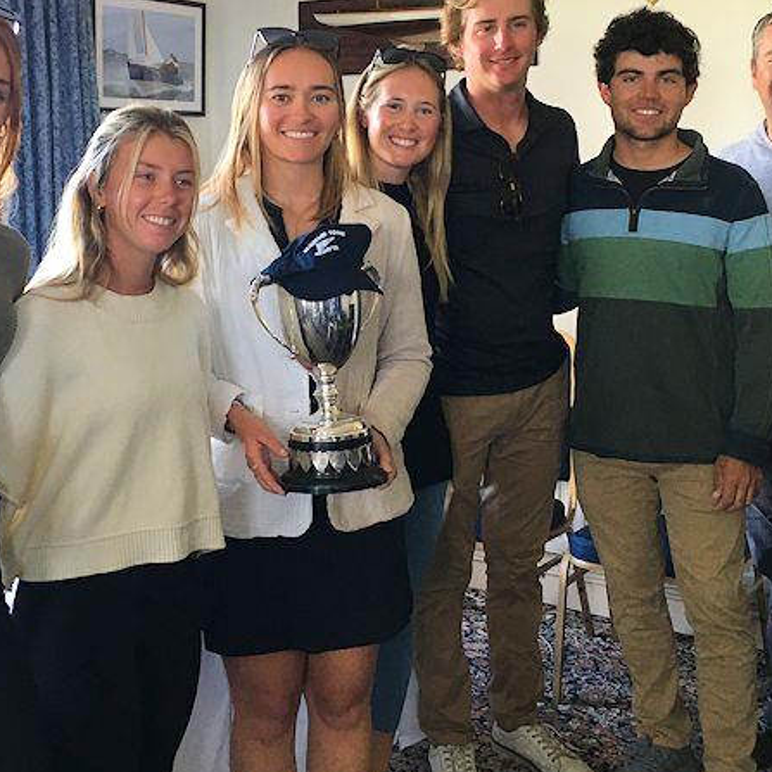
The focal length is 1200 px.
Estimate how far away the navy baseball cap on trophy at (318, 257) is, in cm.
189.6
